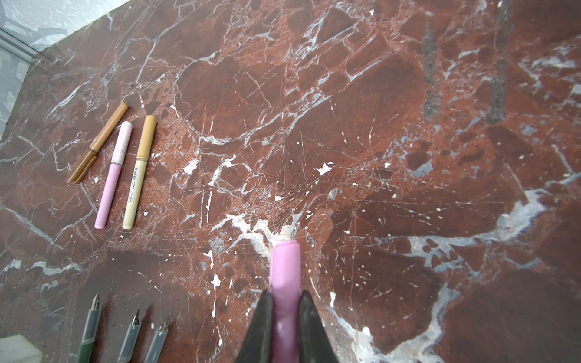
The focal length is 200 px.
* **the spot at pixel x=227, y=301 range from camera:** 186 mm
* **lens-to-spot at pixel x=83, y=74 distance:** 399 mm
* **line length the spot at pixel x=267, y=24 to the spot at pixel x=83, y=74:** 396 mm
* **depth offset the spot at pixel x=152, y=258 relative to the spot at pixel x=453, y=119:** 65 mm
* **the spot at pixel x=453, y=119 distance from the spot at pixel x=85, y=214:** 441 mm
